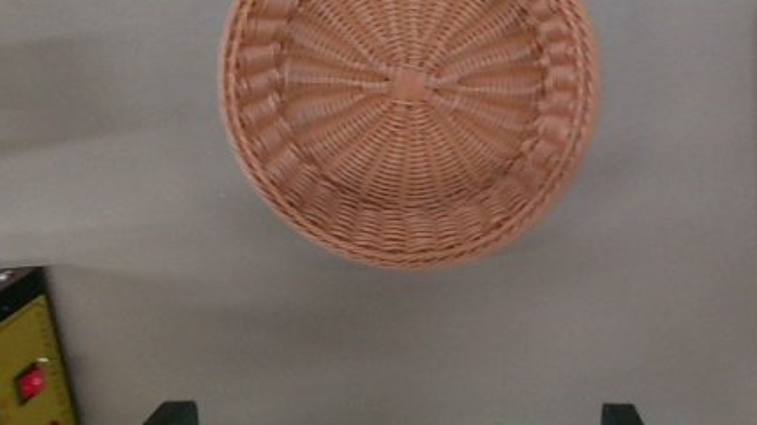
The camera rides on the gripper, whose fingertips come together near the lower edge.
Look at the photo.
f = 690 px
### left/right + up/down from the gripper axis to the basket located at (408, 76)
It's 2.6 centimetres left and 8.1 centimetres up in the gripper's frame.

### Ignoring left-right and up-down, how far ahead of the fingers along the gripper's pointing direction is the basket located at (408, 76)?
Around 43.1 centimetres forward.

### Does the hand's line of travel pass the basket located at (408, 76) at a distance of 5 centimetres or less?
no

